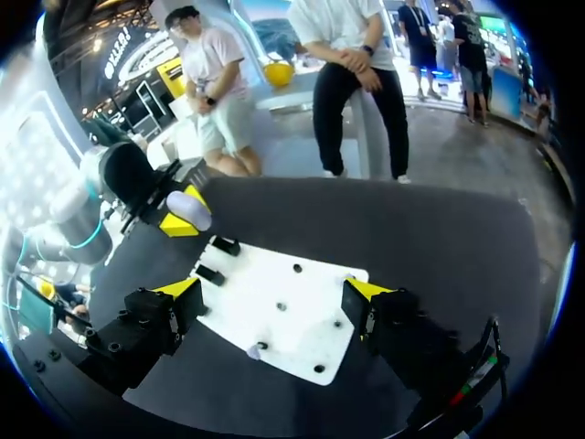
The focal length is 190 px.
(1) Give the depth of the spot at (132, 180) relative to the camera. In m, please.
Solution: 0.206 meters
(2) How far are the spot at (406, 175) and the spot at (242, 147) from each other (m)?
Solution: 1.164 meters
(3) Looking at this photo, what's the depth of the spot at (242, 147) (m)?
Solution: 1.179 meters
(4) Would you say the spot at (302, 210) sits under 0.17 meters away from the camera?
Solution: No
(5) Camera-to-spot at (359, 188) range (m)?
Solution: 0.334 meters
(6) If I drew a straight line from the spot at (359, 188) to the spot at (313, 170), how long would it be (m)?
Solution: 1.248 meters
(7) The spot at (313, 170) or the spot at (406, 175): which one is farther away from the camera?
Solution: The spot at (313, 170)
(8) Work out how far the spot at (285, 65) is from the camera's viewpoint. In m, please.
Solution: 1.014 meters
